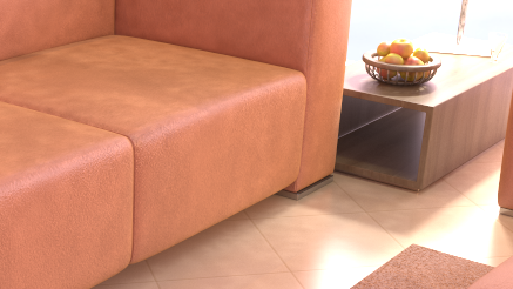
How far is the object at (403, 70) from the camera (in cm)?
316.8
